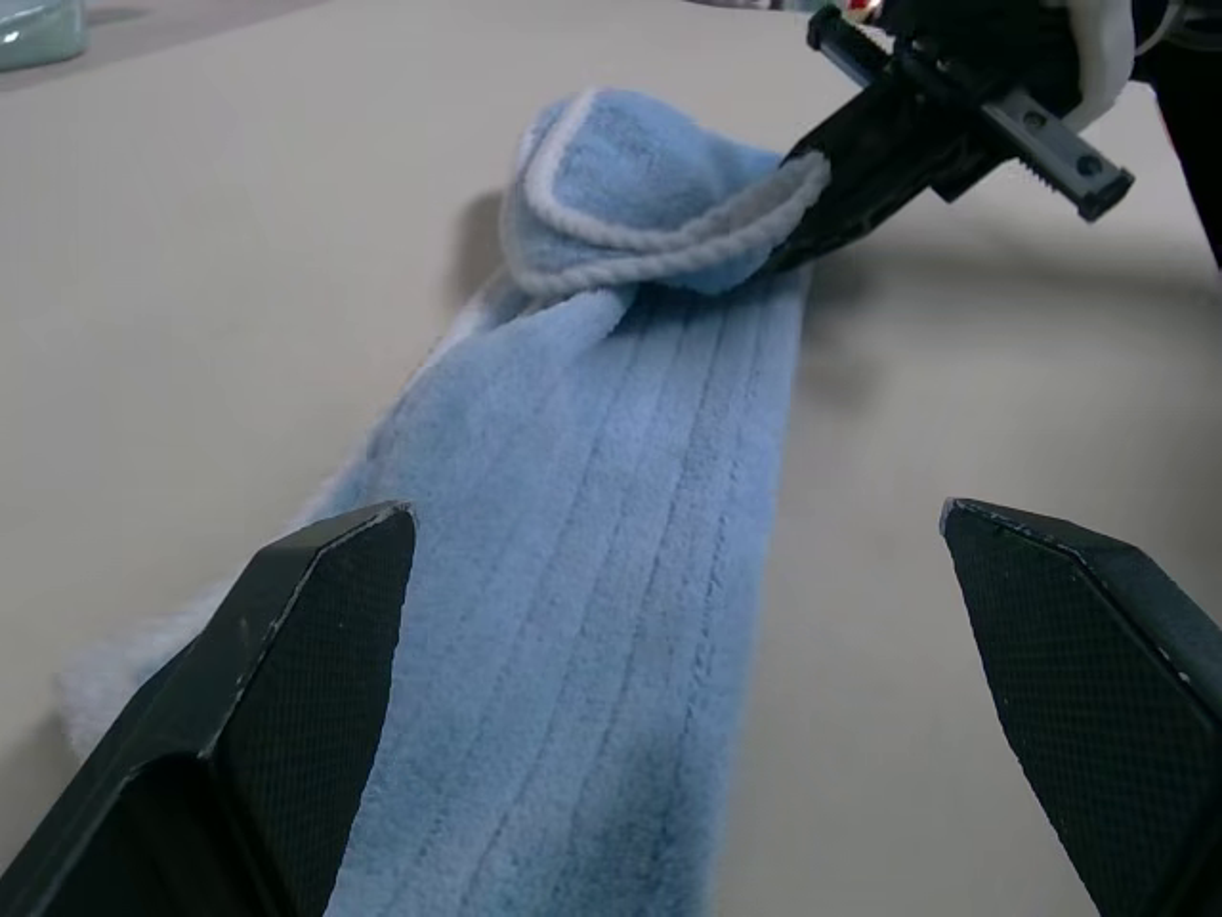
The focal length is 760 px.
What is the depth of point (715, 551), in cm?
16.7
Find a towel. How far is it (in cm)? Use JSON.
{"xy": [583, 444], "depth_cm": 18.3}
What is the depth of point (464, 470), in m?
0.163
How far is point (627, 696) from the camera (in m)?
0.138
